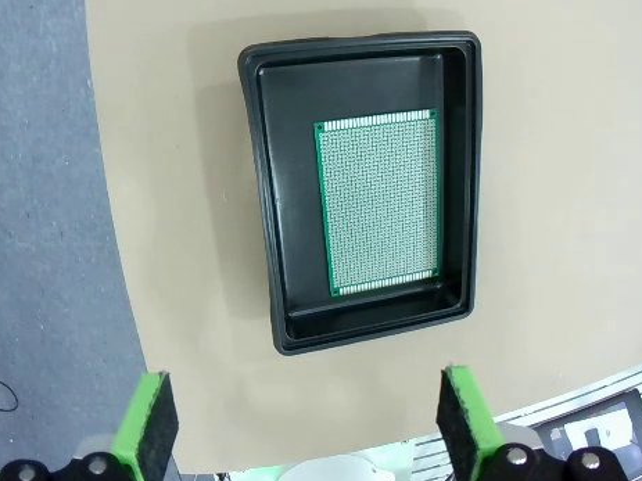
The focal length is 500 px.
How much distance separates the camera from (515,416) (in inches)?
25.97

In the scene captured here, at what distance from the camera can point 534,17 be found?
29.5cm

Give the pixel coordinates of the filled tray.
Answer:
(278, 193)

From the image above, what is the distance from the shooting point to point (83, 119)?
1.042m

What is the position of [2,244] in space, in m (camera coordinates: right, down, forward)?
(-0.825, 0.016, 1.111)

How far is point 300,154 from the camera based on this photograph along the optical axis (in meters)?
0.297

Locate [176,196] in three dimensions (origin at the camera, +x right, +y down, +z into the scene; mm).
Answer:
(-88, -27, 294)

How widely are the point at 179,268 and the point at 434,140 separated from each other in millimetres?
184

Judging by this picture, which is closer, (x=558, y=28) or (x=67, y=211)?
(x=558, y=28)

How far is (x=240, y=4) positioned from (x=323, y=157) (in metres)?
0.104

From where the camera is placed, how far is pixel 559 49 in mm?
308

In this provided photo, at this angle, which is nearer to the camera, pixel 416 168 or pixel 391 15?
pixel 391 15

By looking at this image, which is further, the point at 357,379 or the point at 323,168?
the point at 357,379

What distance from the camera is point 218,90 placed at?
27.5 cm

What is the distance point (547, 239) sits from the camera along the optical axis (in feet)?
1.210

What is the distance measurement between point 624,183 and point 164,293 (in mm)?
373

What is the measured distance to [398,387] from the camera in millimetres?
393

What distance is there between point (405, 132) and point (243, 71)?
0.114 m
